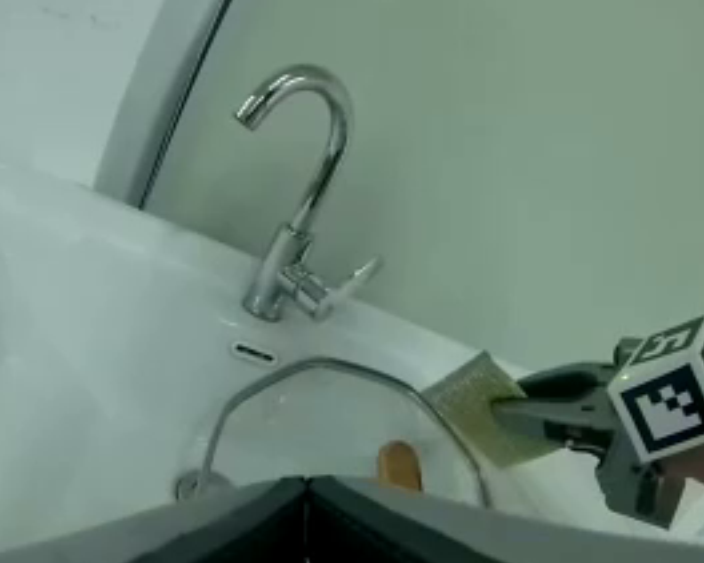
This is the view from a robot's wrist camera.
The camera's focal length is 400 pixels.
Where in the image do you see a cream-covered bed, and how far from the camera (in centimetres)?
There isn't a cream-covered bed in this view.
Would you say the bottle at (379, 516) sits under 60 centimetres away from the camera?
I don't see any bottle in this image.
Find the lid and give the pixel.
(310, 420)
